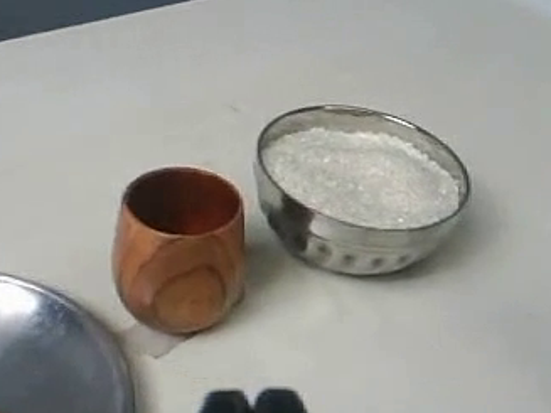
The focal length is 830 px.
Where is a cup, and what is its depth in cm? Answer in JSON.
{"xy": [179, 243], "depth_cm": 42.9}
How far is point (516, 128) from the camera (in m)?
0.726
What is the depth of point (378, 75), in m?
0.774
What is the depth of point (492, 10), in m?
0.934
